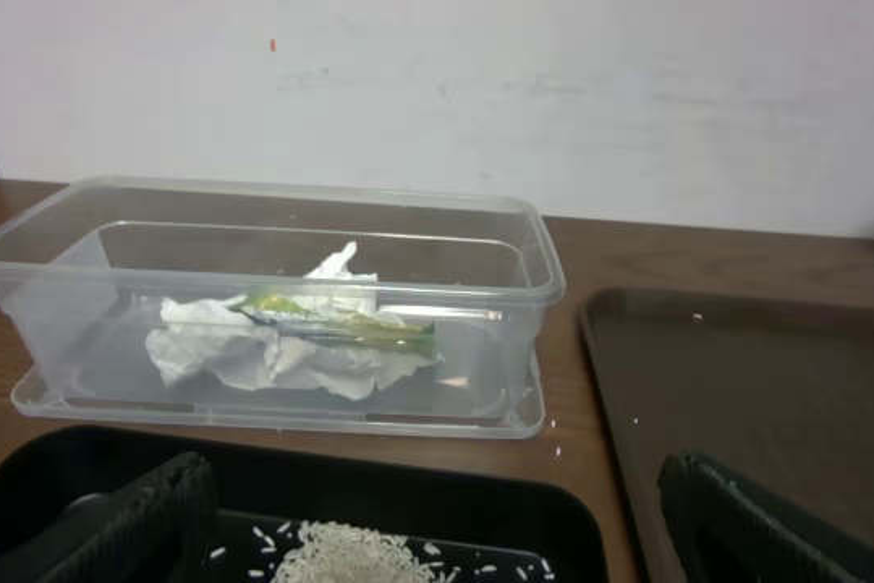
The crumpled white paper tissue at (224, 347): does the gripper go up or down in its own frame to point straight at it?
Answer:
down
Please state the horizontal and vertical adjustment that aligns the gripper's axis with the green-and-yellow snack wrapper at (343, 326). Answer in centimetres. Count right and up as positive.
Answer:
-5.0, -6.9
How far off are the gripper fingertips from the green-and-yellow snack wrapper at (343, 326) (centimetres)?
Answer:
19.6
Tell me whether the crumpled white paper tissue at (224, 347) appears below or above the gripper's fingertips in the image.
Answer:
above
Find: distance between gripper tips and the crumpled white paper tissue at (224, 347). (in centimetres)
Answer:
23.3
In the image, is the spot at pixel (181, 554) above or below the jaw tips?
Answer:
below
